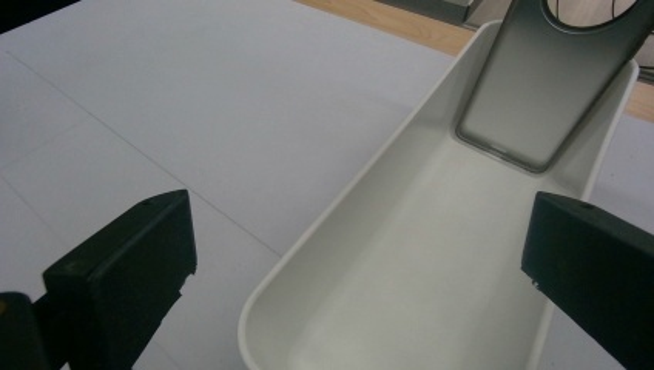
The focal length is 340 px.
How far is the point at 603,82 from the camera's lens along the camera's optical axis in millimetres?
223

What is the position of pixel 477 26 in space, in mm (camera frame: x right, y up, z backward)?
(718, 749, -1584)

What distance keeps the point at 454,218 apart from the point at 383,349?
0.360ft

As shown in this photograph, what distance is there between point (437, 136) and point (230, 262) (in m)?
0.192

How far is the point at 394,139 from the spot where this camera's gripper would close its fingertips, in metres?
0.077

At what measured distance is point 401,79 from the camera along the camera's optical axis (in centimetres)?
36.1

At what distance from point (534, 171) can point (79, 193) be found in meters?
0.381

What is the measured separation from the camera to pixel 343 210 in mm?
165

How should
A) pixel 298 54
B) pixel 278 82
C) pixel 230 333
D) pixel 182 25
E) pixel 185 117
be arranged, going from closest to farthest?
pixel 230 333 < pixel 185 117 < pixel 278 82 < pixel 298 54 < pixel 182 25

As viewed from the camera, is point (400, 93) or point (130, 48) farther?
point (130, 48)

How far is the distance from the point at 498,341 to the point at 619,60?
19.4 centimetres

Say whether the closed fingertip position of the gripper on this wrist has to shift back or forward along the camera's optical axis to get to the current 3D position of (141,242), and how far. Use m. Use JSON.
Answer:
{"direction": "back", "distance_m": 0.046}

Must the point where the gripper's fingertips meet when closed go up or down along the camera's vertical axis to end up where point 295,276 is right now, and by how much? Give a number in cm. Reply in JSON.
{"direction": "down", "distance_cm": 3.6}

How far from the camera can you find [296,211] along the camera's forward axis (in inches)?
10.49

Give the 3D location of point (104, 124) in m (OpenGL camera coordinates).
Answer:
(-0.224, 0.061, -0.336)

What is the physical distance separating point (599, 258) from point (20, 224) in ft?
1.194

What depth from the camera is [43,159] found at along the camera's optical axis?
310 mm

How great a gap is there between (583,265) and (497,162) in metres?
0.230

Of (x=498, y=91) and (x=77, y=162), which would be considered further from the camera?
(x=77, y=162)

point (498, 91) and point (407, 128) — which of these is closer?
point (407, 128)

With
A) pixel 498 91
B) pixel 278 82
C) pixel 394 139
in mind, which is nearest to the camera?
pixel 394 139

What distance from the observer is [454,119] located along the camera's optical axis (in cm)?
29.4

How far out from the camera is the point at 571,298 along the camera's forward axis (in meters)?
0.078

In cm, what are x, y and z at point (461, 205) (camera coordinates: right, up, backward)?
(10.5, -1.7, -26.0)

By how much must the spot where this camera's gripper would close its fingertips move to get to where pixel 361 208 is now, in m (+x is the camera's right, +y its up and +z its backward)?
(0.011, -0.007, -0.079)

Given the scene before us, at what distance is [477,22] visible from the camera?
5.266 feet

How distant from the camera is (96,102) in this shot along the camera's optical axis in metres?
0.356
